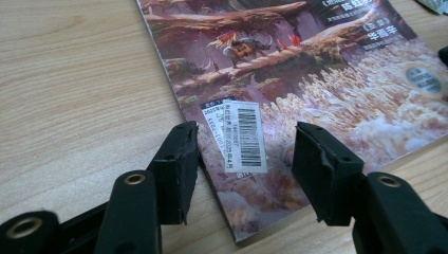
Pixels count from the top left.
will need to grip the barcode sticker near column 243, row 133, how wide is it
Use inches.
0.7 inches wide.

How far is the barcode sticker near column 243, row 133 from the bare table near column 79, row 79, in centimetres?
roughly 9.2 centimetres

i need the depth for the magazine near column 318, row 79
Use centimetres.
I'd estimate 13.5 centimetres.

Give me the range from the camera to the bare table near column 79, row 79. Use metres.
Its depth is about 0.120 metres.

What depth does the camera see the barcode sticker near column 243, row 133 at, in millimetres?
Close to 102 millimetres.

